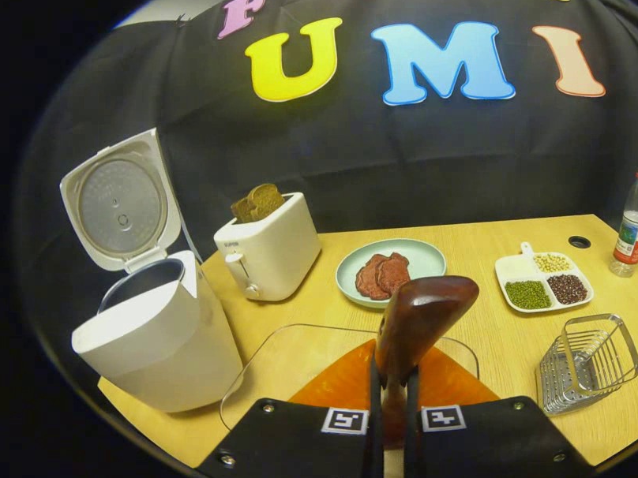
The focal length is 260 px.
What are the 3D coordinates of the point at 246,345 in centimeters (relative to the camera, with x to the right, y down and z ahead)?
(-13.6, 20.1, 38.8)

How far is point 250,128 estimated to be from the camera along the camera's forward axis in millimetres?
737

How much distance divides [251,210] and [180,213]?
766 millimetres

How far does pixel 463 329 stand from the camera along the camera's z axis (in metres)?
0.283

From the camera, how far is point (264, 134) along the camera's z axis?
28.82 inches

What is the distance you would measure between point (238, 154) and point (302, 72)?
36.4 cm

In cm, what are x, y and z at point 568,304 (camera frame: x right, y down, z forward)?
(34.4, 11.7, 21.6)

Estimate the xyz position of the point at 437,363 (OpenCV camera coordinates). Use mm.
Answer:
(53, 71, 101)

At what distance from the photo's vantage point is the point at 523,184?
19.32 inches

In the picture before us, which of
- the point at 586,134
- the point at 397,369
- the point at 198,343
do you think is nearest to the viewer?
the point at 397,369

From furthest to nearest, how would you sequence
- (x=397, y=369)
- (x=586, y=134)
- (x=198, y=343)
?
(x=586, y=134) > (x=198, y=343) > (x=397, y=369)

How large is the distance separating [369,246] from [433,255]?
0.460 feet

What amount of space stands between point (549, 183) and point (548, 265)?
343mm

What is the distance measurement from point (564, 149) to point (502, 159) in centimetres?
19.8

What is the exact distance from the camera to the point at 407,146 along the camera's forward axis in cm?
59.2

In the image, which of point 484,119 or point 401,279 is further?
point 484,119

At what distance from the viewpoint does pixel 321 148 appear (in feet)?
2.264

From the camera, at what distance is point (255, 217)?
1.514 ft

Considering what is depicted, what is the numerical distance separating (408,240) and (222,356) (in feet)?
1.393

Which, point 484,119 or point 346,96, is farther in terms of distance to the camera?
point 346,96

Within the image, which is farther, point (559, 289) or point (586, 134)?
point (586, 134)

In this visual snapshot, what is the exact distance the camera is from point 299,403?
74 millimetres

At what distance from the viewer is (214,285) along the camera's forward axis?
615 mm
